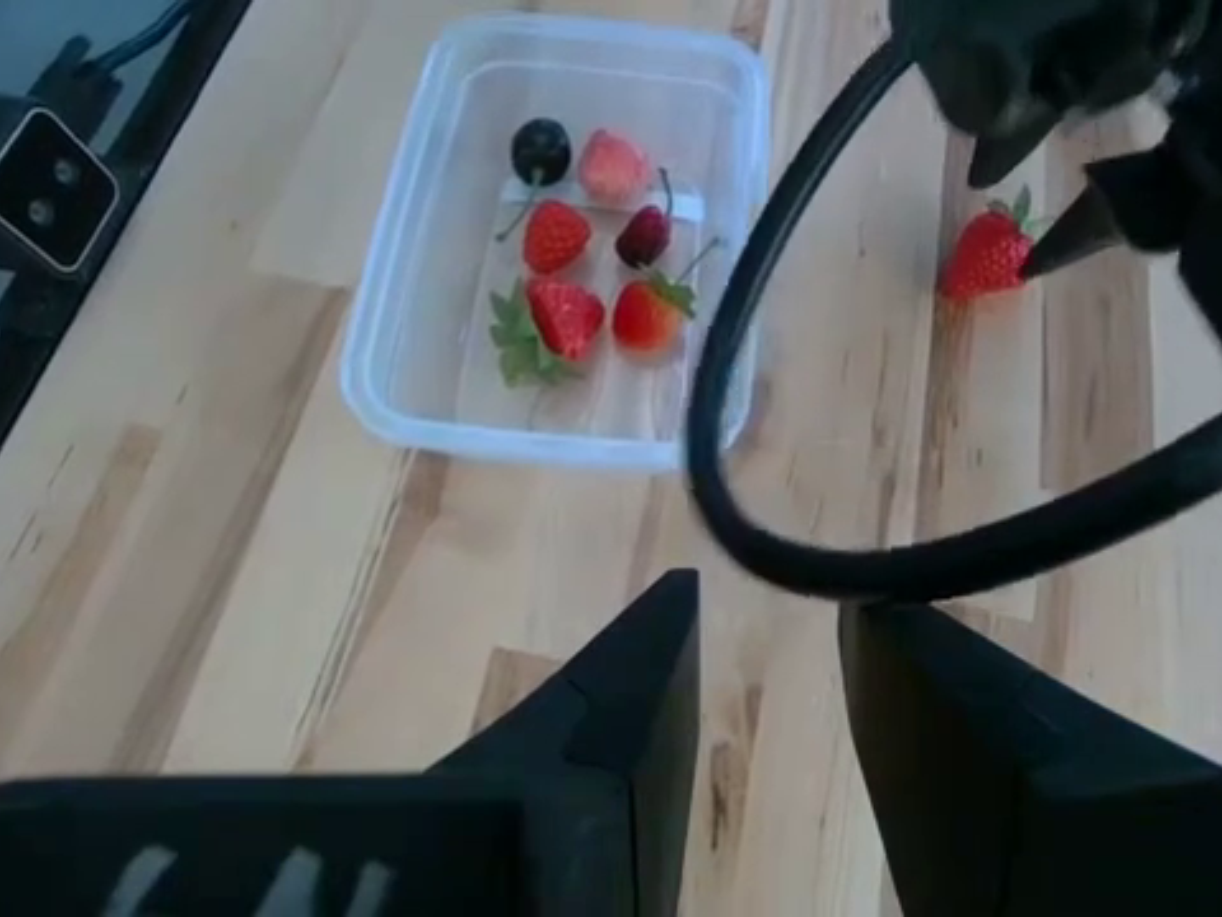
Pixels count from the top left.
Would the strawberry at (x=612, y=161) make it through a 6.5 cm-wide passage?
Yep.
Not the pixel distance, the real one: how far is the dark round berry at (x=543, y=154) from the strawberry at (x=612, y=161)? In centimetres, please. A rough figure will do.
~3 cm.
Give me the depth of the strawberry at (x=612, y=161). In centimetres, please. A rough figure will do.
~32 cm.
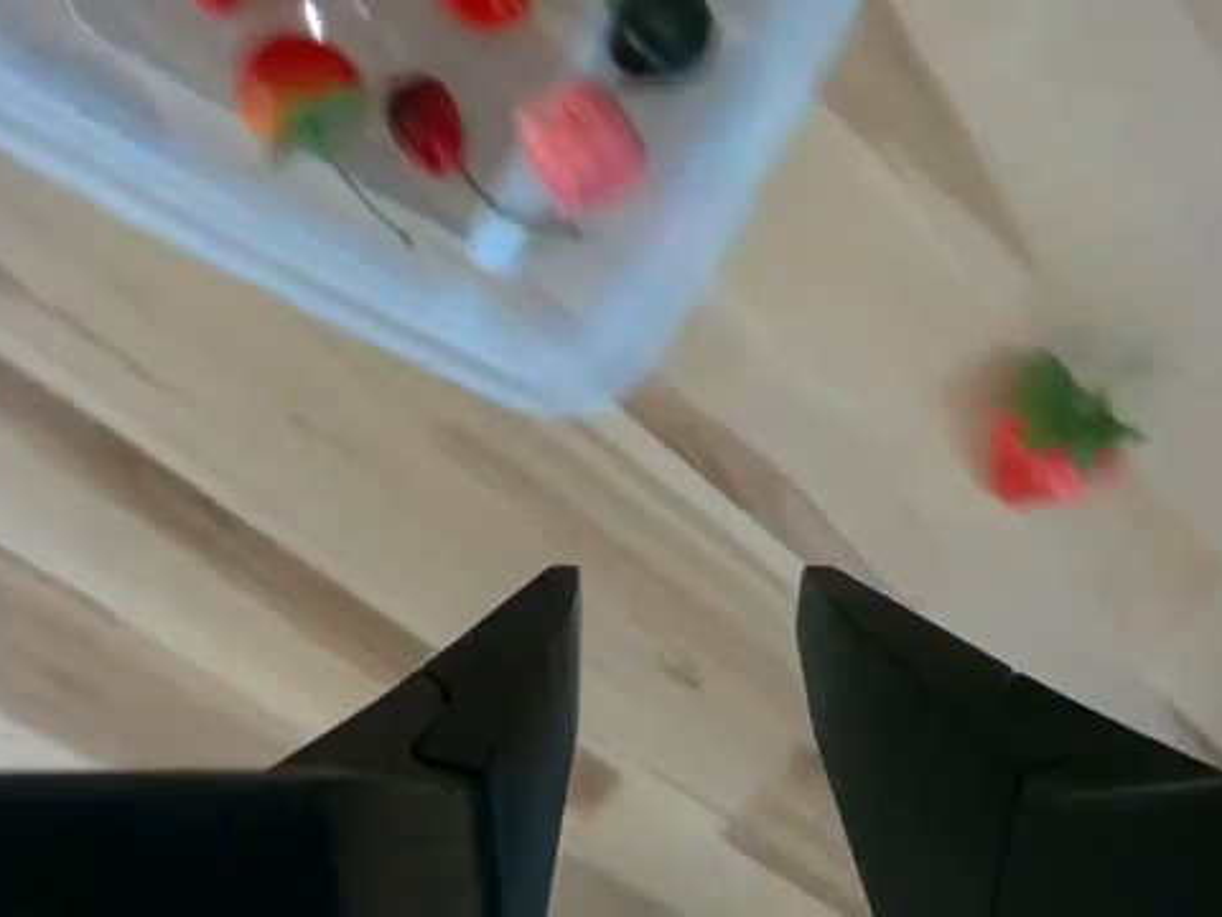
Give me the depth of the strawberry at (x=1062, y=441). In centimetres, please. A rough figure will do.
~24 cm.
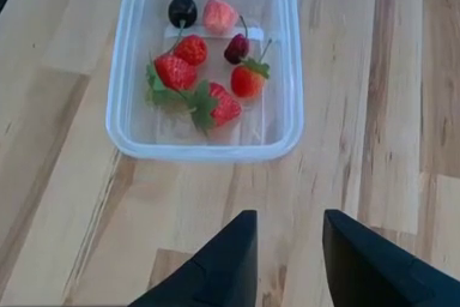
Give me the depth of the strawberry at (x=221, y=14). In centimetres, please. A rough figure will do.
~31 cm.
